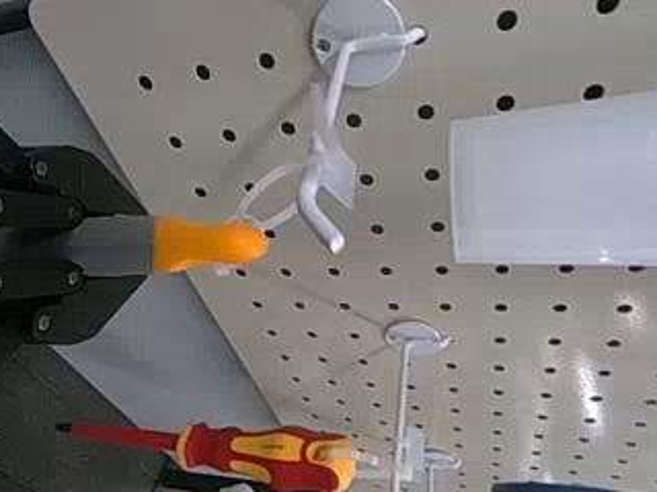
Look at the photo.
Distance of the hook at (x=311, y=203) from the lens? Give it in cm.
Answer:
9.5 cm
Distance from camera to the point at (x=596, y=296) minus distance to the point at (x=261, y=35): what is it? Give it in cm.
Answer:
5.1 cm
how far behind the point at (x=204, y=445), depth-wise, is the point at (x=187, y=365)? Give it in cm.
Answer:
18.5 cm
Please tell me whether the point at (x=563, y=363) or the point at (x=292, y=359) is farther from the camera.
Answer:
The point at (x=292, y=359)
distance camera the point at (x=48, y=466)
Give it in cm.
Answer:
47.1 cm
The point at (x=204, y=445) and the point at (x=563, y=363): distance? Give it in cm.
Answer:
20.9 cm
